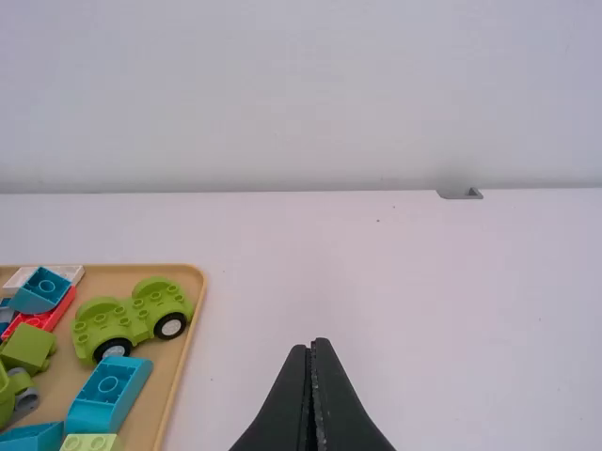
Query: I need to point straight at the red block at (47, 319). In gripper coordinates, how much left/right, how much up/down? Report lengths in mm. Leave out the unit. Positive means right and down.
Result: (-234, 143)
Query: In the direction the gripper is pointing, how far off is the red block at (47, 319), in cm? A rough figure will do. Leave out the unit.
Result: 19
